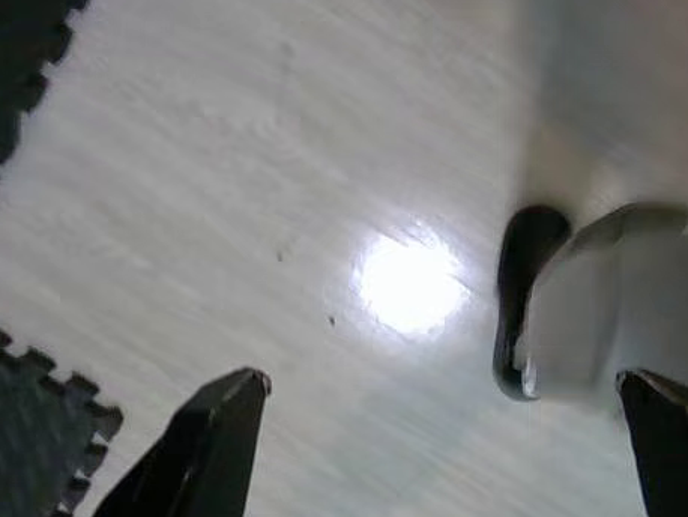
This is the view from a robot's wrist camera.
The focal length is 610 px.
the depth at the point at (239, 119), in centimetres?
56.4cm

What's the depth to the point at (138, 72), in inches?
22.2in

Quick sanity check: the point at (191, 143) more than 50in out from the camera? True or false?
false

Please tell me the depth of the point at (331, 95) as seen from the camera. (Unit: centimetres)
55.3cm

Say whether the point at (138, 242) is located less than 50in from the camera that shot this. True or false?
true

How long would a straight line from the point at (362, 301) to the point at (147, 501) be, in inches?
20.2in

